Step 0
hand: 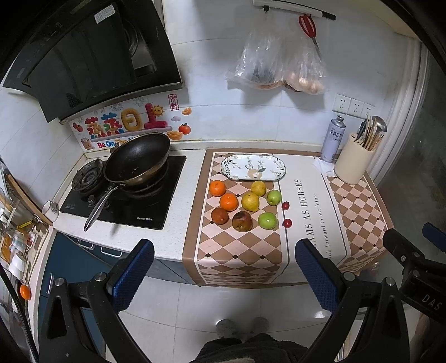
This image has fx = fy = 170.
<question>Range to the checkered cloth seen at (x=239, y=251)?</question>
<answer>About 50.6 cm</answer>
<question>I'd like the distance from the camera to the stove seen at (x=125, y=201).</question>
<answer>About 65.0 cm</answer>
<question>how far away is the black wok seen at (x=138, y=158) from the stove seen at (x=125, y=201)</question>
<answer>About 20.6 cm</answer>
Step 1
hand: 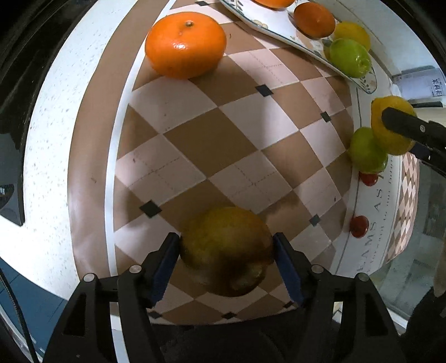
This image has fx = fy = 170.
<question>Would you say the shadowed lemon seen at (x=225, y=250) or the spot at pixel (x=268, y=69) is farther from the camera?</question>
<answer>The spot at pixel (x=268, y=69)</answer>
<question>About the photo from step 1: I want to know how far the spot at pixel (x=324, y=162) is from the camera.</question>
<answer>About 16.5 cm</answer>
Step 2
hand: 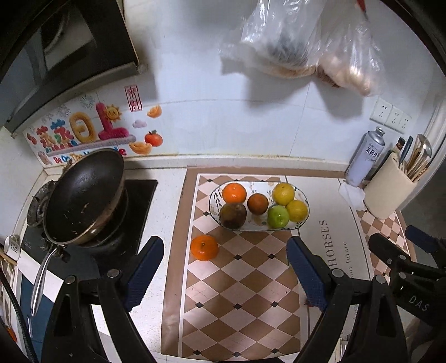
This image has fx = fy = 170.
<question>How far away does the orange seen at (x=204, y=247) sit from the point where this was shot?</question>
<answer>About 35.7 cm</answer>
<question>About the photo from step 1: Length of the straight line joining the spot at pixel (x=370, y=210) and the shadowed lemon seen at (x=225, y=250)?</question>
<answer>About 26.8 cm</answer>
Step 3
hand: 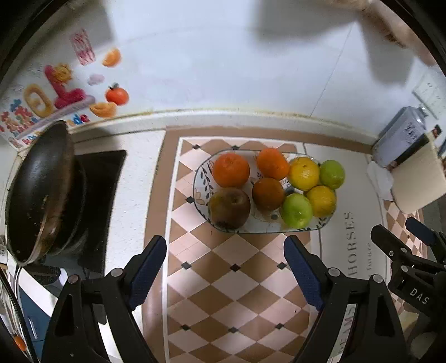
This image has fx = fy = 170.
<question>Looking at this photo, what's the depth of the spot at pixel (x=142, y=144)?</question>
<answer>About 36.5 cm</answer>
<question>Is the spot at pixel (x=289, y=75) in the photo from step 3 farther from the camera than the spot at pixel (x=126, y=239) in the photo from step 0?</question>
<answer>No</answer>
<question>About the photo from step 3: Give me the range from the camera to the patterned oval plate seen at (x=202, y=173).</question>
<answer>About 31.0 cm</answer>
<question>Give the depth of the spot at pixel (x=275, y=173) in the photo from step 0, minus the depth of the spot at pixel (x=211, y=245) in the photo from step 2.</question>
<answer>34.3 cm</answer>
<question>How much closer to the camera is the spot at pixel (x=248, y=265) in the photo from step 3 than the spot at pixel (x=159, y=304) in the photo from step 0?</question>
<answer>73.1 cm</answer>
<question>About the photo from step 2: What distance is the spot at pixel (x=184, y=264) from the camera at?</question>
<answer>About 37.3 cm</answer>
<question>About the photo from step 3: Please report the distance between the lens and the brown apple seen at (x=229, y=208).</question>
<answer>About 24.1 cm</answer>
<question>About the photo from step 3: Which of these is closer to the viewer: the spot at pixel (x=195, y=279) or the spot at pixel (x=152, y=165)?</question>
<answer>The spot at pixel (x=195, y=279)</answer>
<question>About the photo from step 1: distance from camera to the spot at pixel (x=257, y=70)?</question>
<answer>About 13.5 cm</answer>
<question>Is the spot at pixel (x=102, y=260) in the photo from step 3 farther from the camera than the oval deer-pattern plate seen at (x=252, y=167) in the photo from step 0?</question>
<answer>No</answer>
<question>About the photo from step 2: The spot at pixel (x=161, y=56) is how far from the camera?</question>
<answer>About 29.4 cm</answer>
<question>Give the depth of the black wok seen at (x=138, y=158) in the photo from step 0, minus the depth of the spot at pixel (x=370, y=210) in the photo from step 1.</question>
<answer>51.4 cm</answer>
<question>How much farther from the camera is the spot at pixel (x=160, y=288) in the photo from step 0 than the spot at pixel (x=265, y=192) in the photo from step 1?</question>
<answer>93.7 cm</answer>
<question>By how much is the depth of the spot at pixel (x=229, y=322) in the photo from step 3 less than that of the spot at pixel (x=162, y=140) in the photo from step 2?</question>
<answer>27.3 cm</answer>
